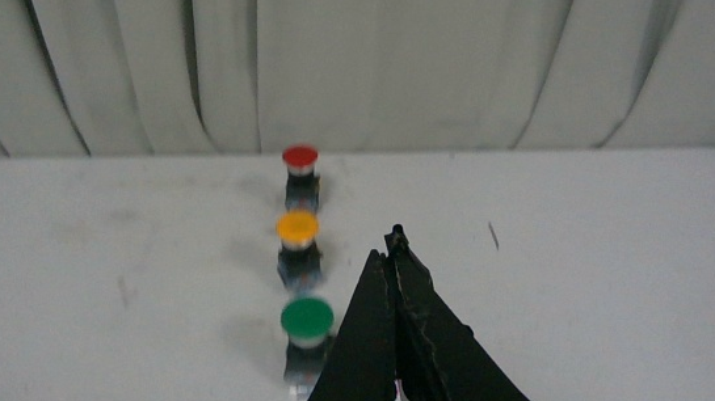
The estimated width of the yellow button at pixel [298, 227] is 36 mm.
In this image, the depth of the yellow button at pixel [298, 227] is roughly 464 mm.
